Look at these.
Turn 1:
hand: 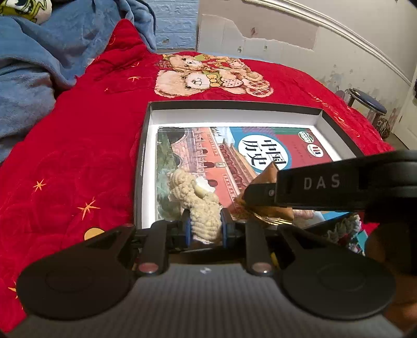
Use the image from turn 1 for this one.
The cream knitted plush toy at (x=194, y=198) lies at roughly six inches from the camera.
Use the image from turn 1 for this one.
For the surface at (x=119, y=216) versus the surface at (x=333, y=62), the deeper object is the surface at (x=333, y=62).
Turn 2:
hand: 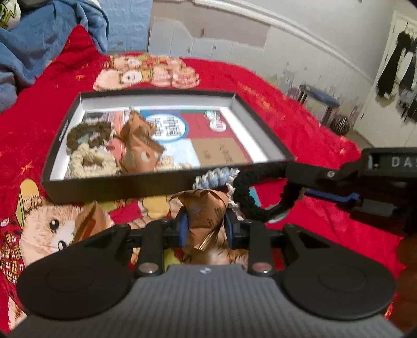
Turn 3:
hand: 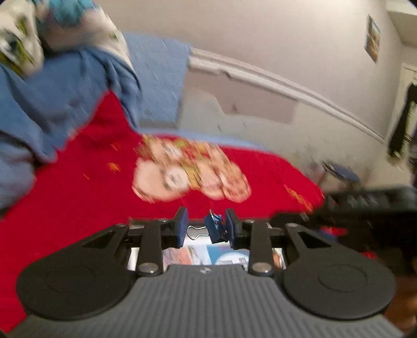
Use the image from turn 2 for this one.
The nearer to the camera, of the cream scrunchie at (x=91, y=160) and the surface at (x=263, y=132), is the cream scrunchie at (x=91, y=160).
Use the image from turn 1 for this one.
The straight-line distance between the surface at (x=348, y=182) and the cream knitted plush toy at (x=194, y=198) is four inches.
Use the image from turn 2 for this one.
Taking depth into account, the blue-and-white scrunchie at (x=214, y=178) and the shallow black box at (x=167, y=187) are two inches apart.
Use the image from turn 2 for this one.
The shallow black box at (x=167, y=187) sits eight inches from the camera.
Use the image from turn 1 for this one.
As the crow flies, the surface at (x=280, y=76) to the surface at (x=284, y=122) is thirteen inches.
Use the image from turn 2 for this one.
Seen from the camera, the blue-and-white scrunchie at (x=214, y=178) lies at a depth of eight inches.
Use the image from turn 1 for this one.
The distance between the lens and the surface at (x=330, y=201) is three inches.
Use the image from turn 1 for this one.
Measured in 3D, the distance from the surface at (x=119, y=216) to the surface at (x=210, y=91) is thirteen inches.
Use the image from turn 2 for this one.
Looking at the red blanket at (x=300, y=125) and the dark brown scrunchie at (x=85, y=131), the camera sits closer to the dark brown scrunchie.
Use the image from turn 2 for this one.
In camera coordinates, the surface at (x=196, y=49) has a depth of thirty-seven inches.
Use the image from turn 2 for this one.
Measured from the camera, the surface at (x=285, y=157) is eleven inches away.
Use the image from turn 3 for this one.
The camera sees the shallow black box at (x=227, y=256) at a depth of eleven inches.
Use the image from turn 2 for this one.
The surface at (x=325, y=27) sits forty-one inches from the camera.
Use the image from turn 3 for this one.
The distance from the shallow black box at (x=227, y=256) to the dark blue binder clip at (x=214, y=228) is seven inches.
